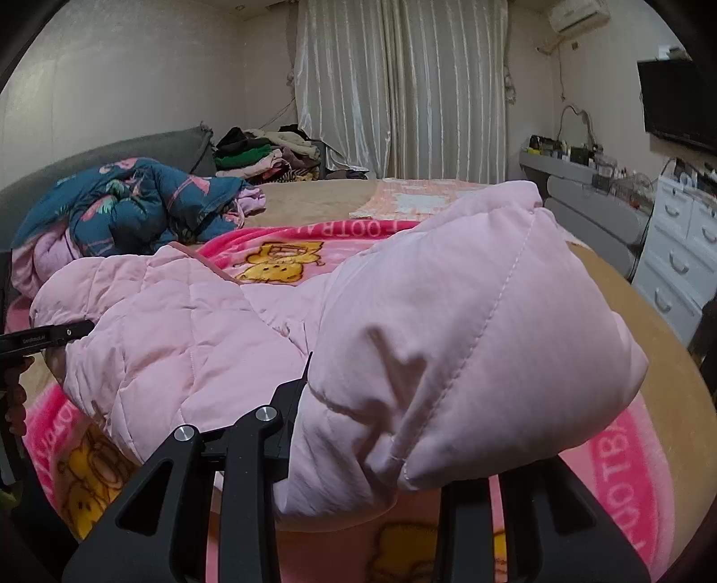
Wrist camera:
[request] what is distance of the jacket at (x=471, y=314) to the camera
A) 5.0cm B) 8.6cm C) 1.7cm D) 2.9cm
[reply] A)
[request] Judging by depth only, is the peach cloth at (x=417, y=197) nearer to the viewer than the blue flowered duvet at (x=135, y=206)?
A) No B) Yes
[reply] A)
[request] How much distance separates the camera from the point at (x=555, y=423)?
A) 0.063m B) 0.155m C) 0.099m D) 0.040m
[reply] D)
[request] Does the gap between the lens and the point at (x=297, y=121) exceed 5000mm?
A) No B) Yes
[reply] A)
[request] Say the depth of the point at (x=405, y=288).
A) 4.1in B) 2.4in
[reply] B)
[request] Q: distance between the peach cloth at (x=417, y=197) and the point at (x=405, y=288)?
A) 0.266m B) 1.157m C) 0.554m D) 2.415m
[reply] B)
